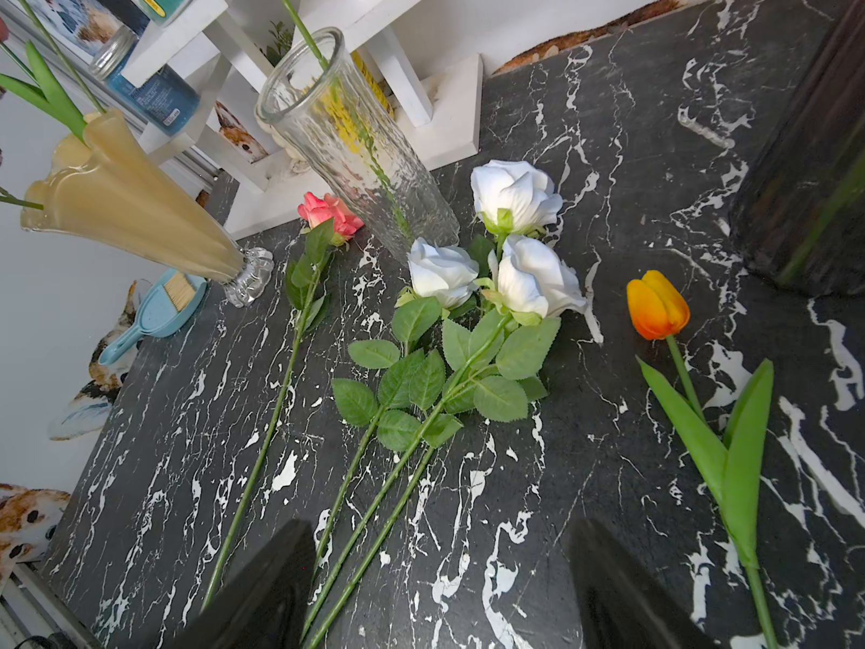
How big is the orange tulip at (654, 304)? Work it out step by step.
Real span ~ 4.1 cm
Edges: (641, 279), (671, 335)
Span in the image = sqrt((671 - 641)**2 + (335 - 279)**2) = 64 px
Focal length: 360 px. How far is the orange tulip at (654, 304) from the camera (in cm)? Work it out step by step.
Distance from the camera = focal length * real span / span in the image = 360 * 4.1 / 64 = 23.1 cm
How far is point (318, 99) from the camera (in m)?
0.24
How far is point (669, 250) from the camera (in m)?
0.29
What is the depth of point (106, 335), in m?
0.68
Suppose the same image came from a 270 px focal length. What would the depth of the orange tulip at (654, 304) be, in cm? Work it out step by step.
Distance from the camera = focal length * real span / span in the image = 270 * 4.1 / 64 = 17.3 cm
